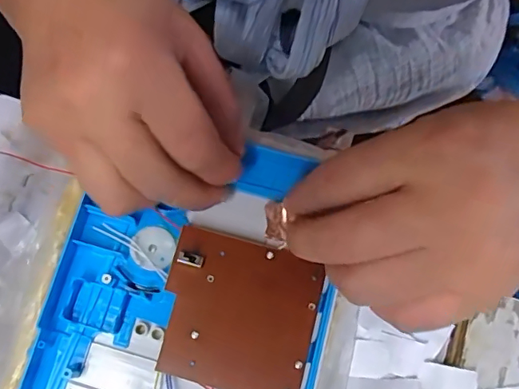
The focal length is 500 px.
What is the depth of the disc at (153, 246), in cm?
26.0
